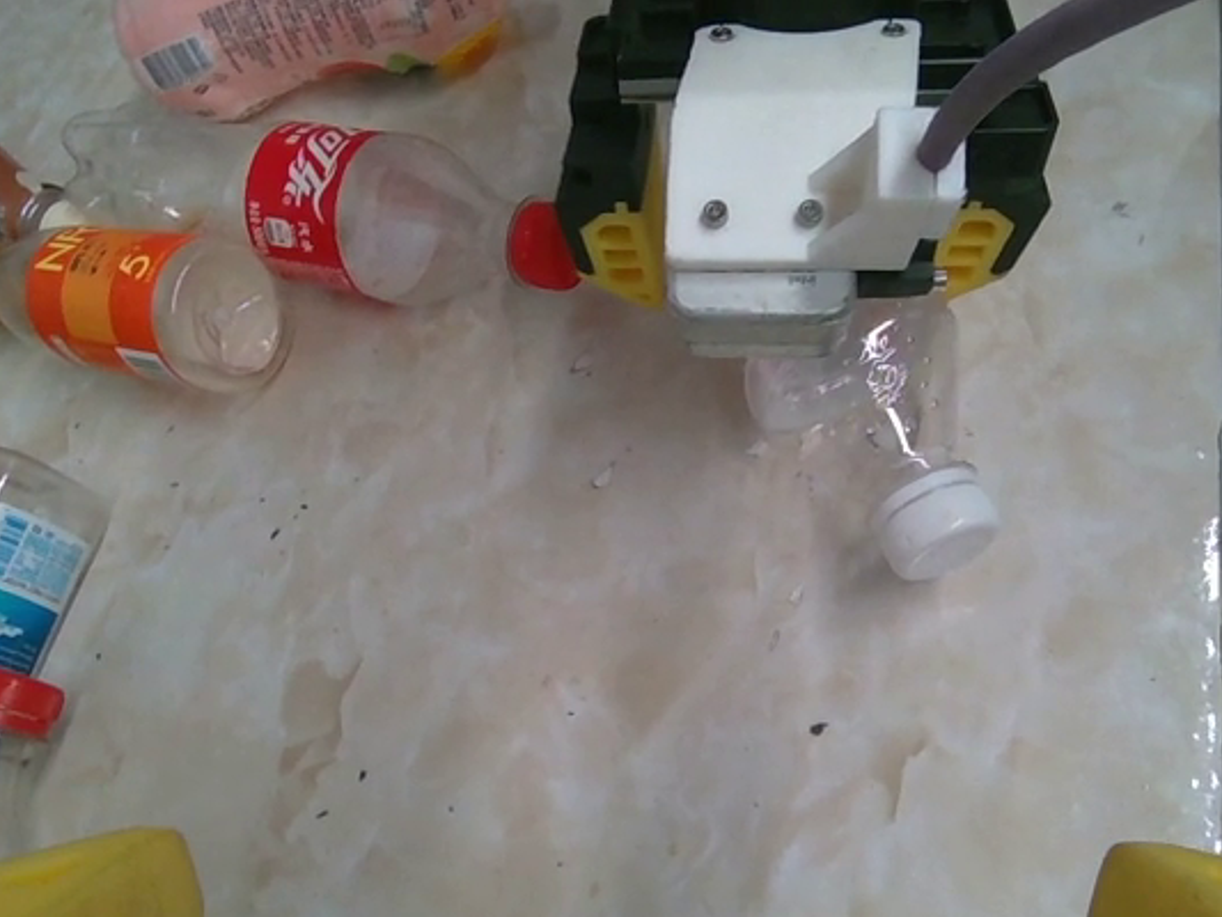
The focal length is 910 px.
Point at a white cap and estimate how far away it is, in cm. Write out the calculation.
Pixel: (936, 519)
Edge pixels: (883, 553), (985, 496)
Apparent span = √((985 − 883)² + (553 − 496)²) = 117 px
True span ≈ 3.1 cm
Distance from the camera = focal length × true span ÷ apparent span = 910 × 3.1 ÷ 117 = 24.1 cm
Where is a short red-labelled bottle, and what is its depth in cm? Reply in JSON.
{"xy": [379, 216], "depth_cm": 33.7}
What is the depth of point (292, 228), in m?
0.335
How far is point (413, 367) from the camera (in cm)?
35.9
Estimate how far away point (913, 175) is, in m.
0.169
